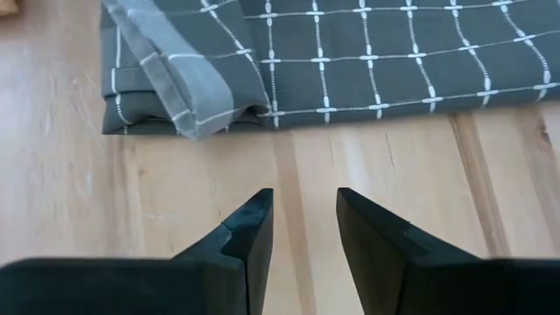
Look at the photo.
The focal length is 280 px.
(1) Sideways, where's the cloth near 488,46 compared to the fingertips? Answer in a sentence.
Solution: That's 12.0 centimetres to the right.
(2) How much more forward travel do the fingers need to be level with the cloth near 488,46? Tell me briefly.
Solution: 9.3 centimetres forward.
(3) What is the vertical displacement of the cloth near 488,46 from the gripper axis in the tool frame? Tell me briefly.
Solution: About 6.0 centimetres up.
